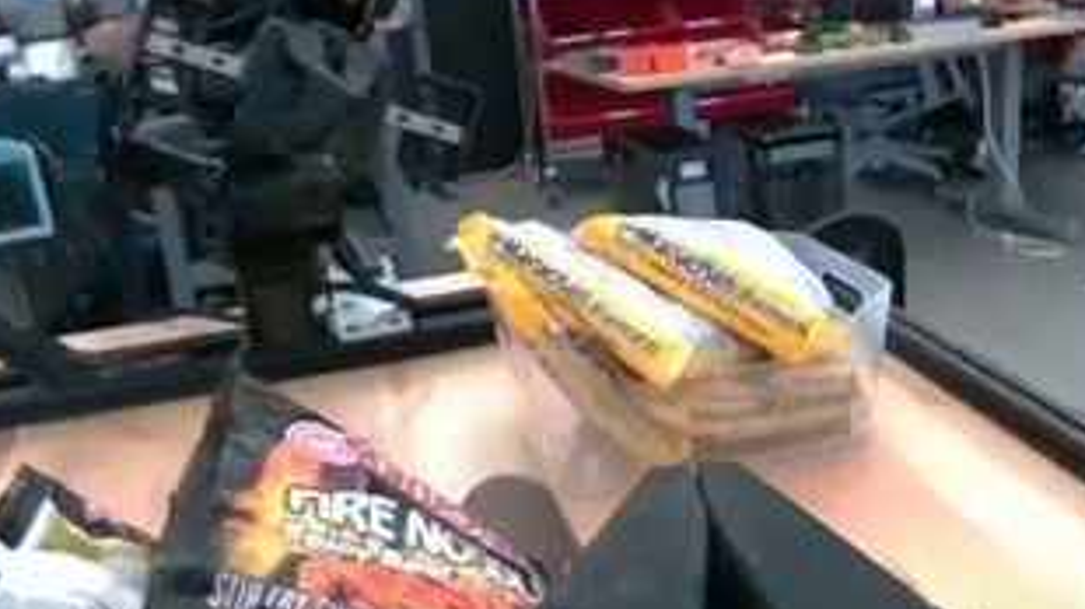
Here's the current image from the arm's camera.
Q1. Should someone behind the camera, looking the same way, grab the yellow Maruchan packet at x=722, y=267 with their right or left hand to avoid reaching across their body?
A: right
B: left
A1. A

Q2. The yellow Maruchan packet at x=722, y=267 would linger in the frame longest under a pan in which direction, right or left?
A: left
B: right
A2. B

